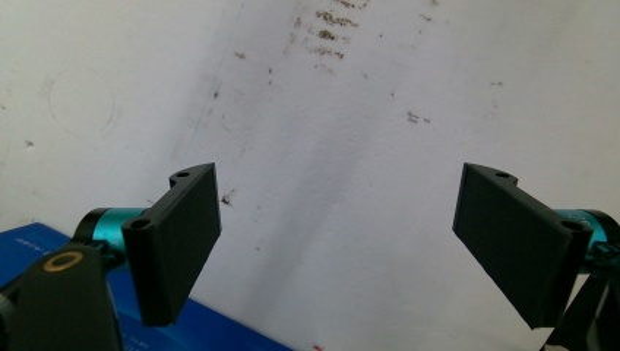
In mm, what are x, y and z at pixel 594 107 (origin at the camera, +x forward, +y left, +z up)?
(207, -187, 45)

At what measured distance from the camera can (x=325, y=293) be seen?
238 mm

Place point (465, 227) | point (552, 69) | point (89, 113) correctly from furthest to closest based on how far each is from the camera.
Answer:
point (89, 113) → point (552, 69) → point (465, 227)

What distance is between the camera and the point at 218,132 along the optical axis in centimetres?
22.6

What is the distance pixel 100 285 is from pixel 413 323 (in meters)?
0.233

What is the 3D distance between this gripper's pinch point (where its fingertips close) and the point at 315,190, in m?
0.116

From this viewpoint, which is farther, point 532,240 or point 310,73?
point 310,73

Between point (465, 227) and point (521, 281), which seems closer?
point (521, 281)

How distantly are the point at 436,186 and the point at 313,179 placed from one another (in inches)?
3.39

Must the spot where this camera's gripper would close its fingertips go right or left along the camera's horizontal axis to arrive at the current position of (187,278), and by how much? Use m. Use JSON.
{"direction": "left", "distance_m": 0.041}

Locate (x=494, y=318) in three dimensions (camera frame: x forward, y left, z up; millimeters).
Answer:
(234, -137, -106)

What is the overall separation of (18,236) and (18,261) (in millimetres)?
28

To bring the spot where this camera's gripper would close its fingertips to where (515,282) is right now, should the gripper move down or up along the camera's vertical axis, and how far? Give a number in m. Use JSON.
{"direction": "down", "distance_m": 0.025}

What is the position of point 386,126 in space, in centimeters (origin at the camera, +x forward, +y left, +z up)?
(21.8, -5.3, 3.4)

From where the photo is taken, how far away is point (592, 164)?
21.3cm

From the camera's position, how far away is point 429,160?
0.219 metres

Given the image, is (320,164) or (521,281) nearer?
(521,281)

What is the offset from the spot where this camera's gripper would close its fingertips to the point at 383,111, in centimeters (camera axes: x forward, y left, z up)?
(10.5, -4.0, 4.6)

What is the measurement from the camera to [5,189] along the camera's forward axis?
9.57 inches

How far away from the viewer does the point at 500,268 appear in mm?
85

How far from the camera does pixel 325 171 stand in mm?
225

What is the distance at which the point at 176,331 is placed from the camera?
21.0cm

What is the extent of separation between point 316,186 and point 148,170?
124 mm

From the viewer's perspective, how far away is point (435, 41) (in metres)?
0.208

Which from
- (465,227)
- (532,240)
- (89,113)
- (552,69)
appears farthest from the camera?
(89,113)

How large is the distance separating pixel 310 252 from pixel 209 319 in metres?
0.090

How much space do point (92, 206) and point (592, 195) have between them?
360 millimetres
